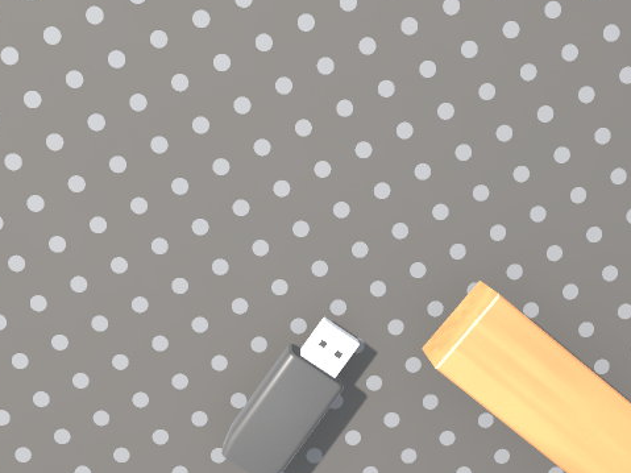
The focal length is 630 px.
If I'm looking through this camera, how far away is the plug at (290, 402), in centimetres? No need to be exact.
18 cm
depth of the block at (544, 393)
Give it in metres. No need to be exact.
0.17 m
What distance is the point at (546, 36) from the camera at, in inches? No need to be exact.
7 in
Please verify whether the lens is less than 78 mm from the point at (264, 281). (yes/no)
no
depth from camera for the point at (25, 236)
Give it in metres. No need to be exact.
0.17 m
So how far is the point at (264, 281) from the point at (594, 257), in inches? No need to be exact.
4 in
